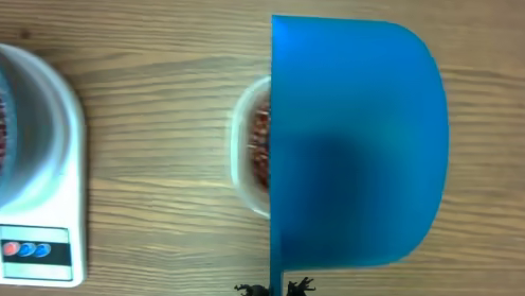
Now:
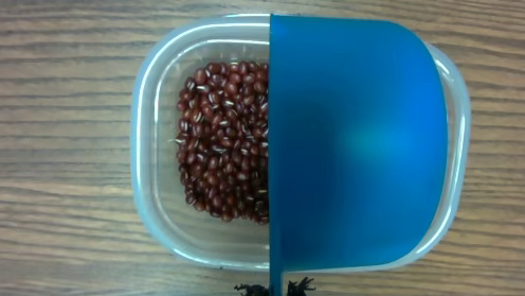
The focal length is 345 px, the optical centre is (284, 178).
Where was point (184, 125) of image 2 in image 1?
[254, 137]
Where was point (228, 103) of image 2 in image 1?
hidden
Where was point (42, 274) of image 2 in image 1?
[157, 241]
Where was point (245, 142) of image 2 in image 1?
hidden
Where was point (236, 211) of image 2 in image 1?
hidden
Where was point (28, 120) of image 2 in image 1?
[153, 138]
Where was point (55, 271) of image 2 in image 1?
[165, 239]
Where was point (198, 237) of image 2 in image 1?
[267, 204]
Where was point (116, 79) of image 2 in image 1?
[210, 109]
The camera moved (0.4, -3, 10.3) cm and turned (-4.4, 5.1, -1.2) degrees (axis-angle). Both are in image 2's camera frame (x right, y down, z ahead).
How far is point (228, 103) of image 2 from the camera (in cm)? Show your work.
In image 1: hidden, so can't triangulate
Estimated depth ≈ 18.3 cm
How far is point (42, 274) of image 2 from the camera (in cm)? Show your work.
In image 1: (157, 241)
Lens distortion: small
Corrected for the turn = (157, 241) rotated by (4.4, -5.1, 1.2) degrees = (121, 213)
Disparity in x = 121 - 42 = 79 px
Pixels from centre = 121 - 284 = -163 px
Depth = (focal length × move right - pixels from centre × move ahead) / disparity = (345 × 0.4 - (-163) × 10.3) / 79 = (138 - (-1678.9)) / 79 = 1816.9 / 79 = 23.0 cm
